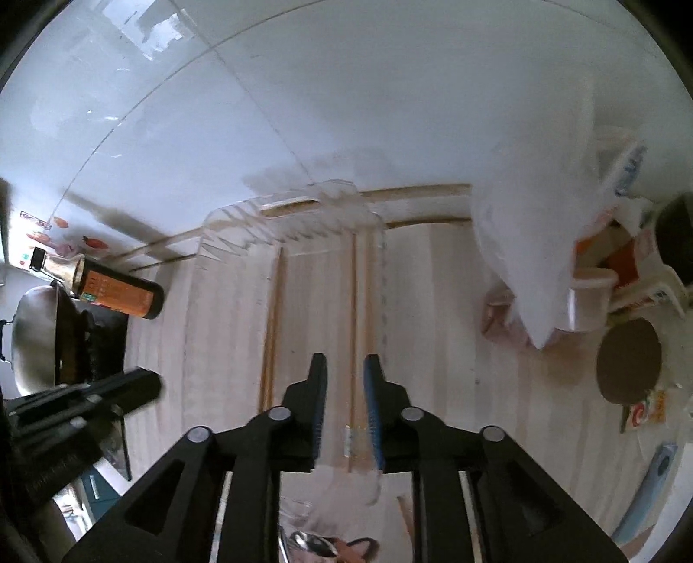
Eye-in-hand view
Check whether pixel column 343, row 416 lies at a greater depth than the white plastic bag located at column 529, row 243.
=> Yes
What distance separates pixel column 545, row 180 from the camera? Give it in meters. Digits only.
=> 0.105
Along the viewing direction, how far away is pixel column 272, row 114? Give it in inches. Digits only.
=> 5.7
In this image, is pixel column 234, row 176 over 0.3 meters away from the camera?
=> No
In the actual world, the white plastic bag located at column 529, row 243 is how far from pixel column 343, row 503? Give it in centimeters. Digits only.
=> 26.4
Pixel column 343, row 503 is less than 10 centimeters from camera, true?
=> No
